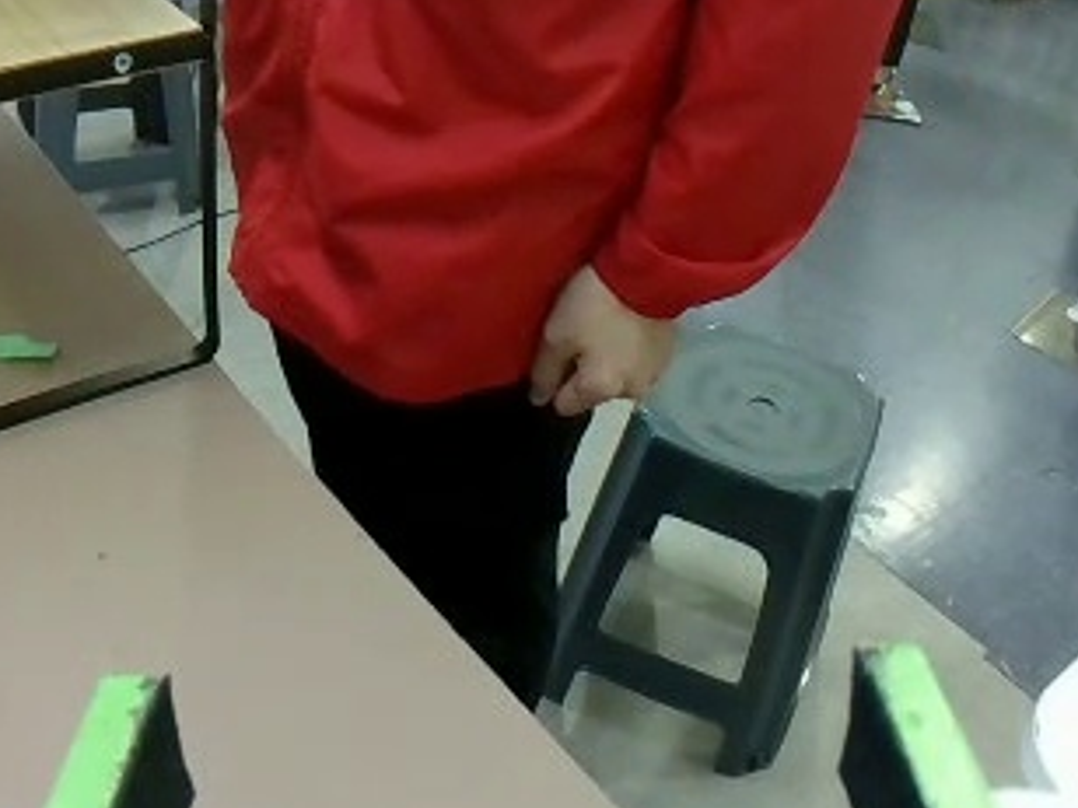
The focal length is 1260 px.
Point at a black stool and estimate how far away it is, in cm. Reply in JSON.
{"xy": [729, 508], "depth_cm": 126.4}
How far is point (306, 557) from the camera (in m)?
0.48
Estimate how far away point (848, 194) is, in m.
2.67
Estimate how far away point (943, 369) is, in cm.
215.5
